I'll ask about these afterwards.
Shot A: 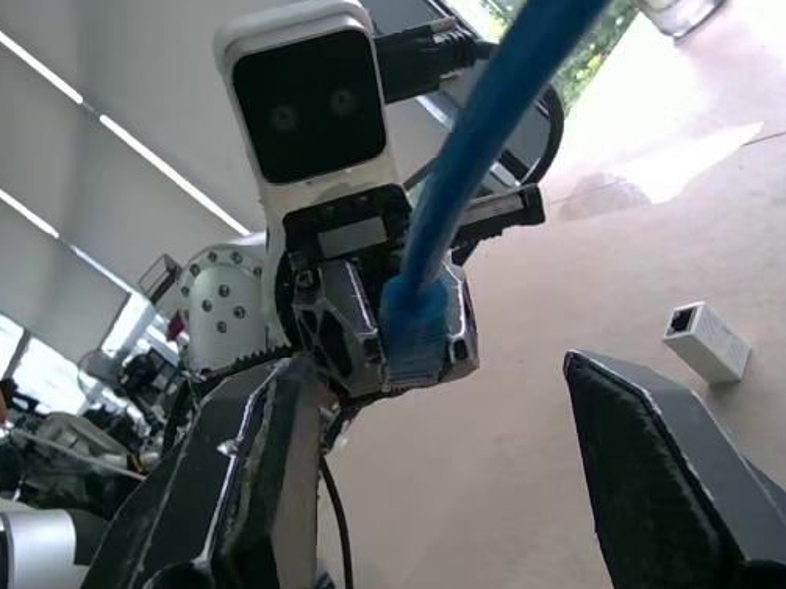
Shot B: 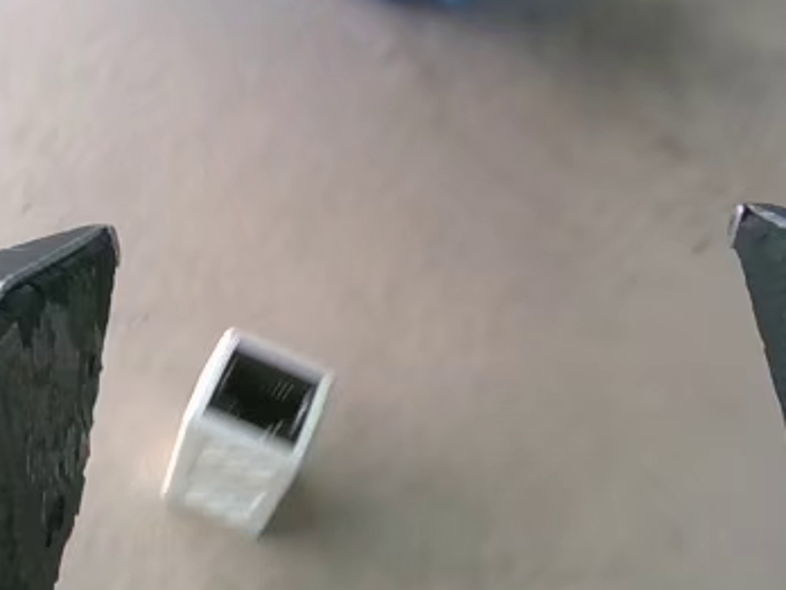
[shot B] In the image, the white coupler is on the left.
